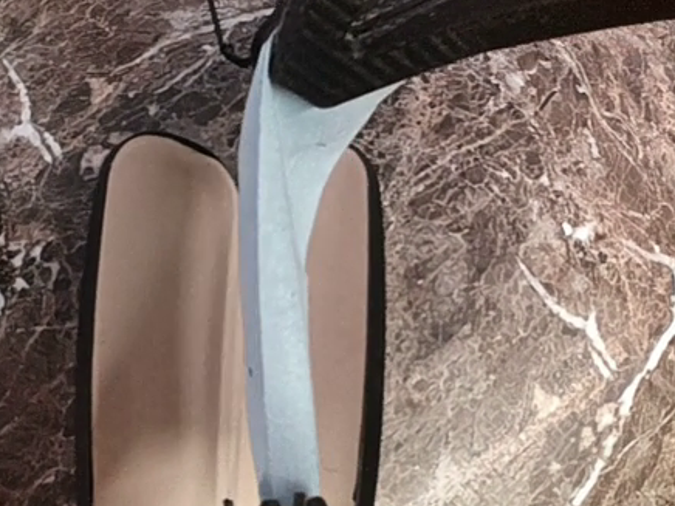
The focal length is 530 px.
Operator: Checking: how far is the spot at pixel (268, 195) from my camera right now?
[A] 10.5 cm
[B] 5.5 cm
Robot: A
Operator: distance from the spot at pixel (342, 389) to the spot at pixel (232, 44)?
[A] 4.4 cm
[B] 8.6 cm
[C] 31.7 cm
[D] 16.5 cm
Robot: D
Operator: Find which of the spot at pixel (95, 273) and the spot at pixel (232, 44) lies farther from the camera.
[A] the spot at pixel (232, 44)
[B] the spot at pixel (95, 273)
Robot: A
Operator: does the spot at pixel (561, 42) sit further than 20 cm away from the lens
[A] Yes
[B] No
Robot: A
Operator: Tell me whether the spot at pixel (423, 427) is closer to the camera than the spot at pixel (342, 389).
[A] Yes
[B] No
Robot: B
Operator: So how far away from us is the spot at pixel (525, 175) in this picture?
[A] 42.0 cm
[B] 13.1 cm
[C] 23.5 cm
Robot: C
